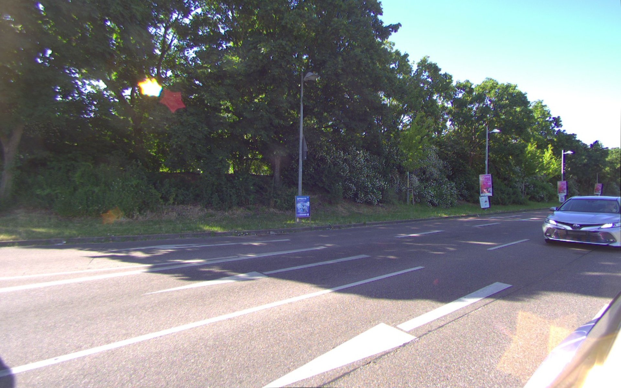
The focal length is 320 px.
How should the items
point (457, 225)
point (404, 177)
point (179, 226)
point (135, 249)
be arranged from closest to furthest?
point (135, 249), point (179, 226), point (457, 225), point (404, 177)

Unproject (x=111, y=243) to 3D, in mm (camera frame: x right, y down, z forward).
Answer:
(-5514, 1449, 9093)

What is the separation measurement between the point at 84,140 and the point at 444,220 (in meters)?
18.0

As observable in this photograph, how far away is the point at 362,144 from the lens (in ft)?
85.2

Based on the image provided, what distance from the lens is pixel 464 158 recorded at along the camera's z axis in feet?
97.0

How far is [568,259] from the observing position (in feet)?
23.9

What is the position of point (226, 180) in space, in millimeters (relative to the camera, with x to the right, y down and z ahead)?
(-4219, -492, 16946)

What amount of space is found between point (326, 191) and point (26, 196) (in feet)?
46.0

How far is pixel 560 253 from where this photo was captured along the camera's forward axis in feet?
26.3

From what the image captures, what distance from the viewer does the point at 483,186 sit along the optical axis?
2492 centimetres

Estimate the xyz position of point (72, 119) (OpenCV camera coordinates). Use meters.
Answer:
(-10.27, -2.99, 14.11)

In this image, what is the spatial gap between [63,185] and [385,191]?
17441mm

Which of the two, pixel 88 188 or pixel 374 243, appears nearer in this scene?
pixel 374 243

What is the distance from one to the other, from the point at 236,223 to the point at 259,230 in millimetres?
1176

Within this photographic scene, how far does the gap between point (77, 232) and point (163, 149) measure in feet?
28.0

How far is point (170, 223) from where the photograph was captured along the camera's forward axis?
39.2 feet

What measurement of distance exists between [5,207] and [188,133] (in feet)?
21.1

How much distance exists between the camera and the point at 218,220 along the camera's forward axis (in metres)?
13.1

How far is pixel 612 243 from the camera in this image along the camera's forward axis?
28.0 ft

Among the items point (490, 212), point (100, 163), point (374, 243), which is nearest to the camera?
point (374, 243)

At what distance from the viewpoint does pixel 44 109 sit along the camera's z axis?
379 inches

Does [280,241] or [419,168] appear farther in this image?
[419,168]
